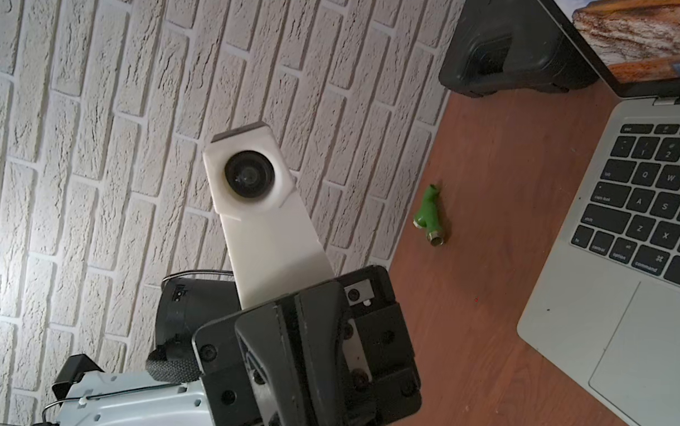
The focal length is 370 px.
does point (203, 118) exceed 140 cm in distance from the camera
nope
Is the camera closer to point (516, 178) than to point (592, 401)?
nope
does point (203, 207) sit further than 39 cm away from the lens
yep
Can you tell me which is farther away, point (317, 30) or point (550, 66)?
Point (317, 30) is farther.
